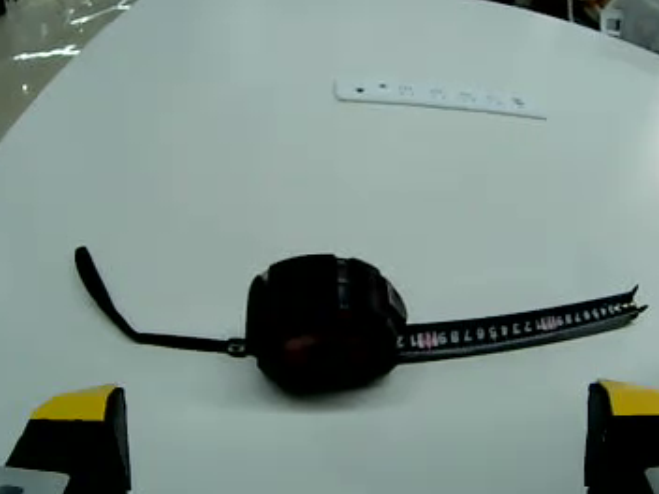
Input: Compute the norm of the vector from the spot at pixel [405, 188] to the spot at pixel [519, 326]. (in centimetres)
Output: 16.6
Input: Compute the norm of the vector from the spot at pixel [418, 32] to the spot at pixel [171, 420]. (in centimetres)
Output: 68.0
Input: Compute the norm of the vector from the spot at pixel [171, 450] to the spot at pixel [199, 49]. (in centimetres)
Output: 52.9
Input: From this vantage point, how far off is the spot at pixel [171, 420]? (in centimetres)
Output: 22.3
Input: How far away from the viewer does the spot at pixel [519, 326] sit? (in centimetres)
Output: 26.8
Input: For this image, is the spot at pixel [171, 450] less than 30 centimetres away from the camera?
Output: Yes
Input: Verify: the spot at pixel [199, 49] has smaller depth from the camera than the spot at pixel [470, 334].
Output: No
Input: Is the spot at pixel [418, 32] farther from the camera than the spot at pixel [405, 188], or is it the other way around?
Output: spot at pixel [418, 32]
